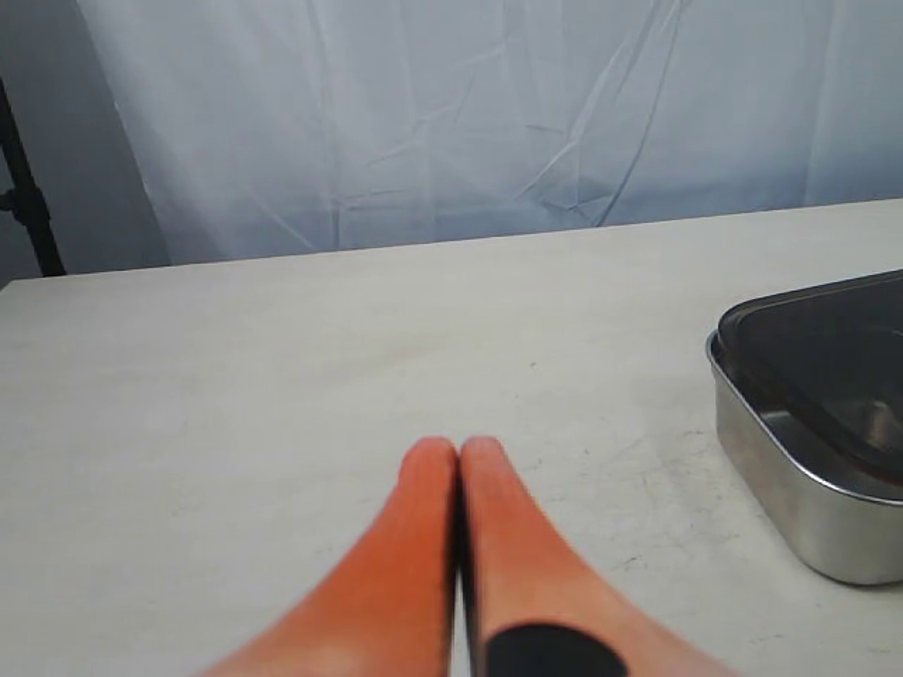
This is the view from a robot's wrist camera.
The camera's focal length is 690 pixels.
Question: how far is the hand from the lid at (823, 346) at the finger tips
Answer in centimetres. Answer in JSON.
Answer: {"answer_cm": 31.1}

